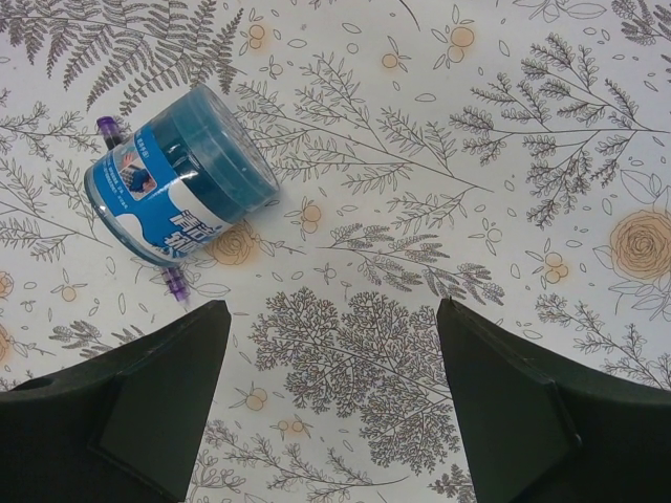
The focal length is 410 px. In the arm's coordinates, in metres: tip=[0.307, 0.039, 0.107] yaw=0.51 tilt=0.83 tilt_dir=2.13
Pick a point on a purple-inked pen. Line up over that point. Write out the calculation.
Purple-inked pen: at (108, 126)
Where the gripper would land: (342, 281)
Offset right in the image ≈ -0.136 m
Offset up in the image ≈ 0.091 m
Image right, in the arm's axes = (cos(yaw), sin(yaw)) = (cos(0.51), sin(0.51)) = (0.873, 0.488)
Image up, in the arm's axes = (-sin(yaw), cos(yaw)) = (-0.488, 0.873)
Move = offset right × image right + offset up × image up = -0.136 × (0.873, 0.488) + 0.091 × (-0.488, 0.873) = (-0.163, 0.013) m
New position = tip + move = (0.307, 0.039) + (-0.163, 0.013) = (0.144, 0.052) m
Length of the move = √((-0.163)² + 0.013²) = 0.164 m
Lined up to begin with (within 0.02 m)? 0.164 ≥ 0.02, so no
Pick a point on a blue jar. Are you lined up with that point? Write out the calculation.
Blue jar: at (190, 175)
Where the gripper would land: (342, 281)
Offset right in the image ≈ -0.064 m
Offset up in the image ≈ 0.053 m
Image right, in the arm's axes = (cos(yaw), sin(yaw)) = (cos(0.51), sin(0.51)) = (0.873, 0.488)
Image up, in the arm's axes = (-sin(yaw), cos(yaw)) = (-0.488, 0.873)
Move = offset right × image right + offset up × image up = -0.064 × (0.873, 0.488) + 0.053 × (-0.488, 0.873) = (-0.082, 0.015) m
New position = tip + move = (0.307, 0.039) + (-0.082, 0.015) = (0.225, 0.054) m
Length of the move = √((-0.082)² + 0.015²) = 0.083 m
Lined up (within 0.02 m)? 0.083 ≥ 0.02, so no
